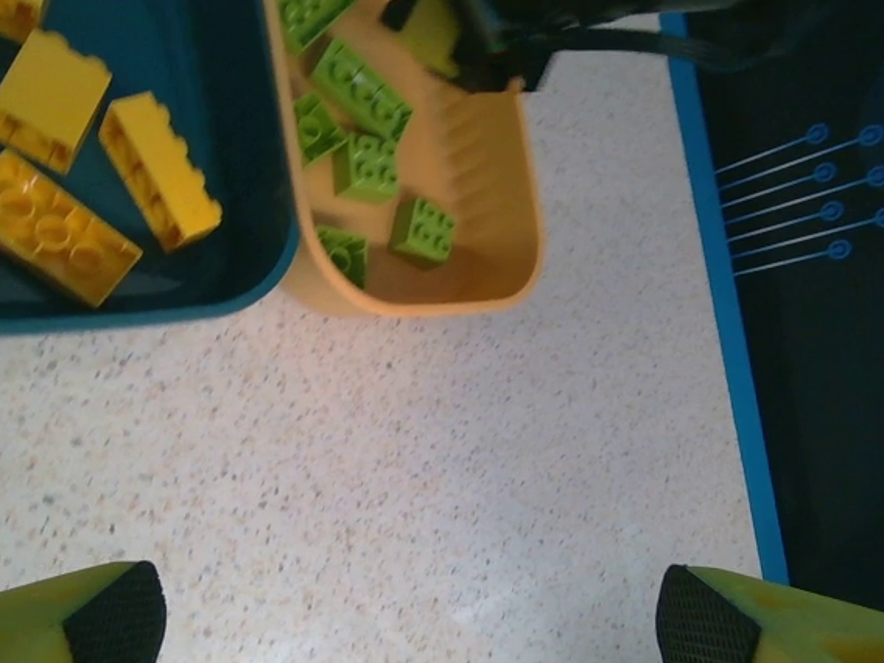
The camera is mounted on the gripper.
Prompt: If they were matching objects, which would take up more pixels in this wrist-camera shot, the orange-yellow lego near 13,206 or the green lego near 341,73? Return JSON.
Response: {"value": "the orange-yellow lego"}

Prompt: To help someone find the green lego near 341,73, should I tell them to look left of the orange-yellow lego near 13,206 in the image? Return JSON.
Response: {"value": "no"}

Prompt: Putting the green lego near 341,73 into the spot the orange-yellow lego near 13,206 currently occupies means moving it which way in the image, left or right? Return JSON.
Response: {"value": "left"}

Prompt: For the orange-yellow lego near 13,206 and the green lego near 341,73 to be equally far from the camera by moving only the green lego near 341,73, should the green lego near 341,73 go away from the camera or toward the camera? Return JSON.
Response: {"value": "toward the camera"}

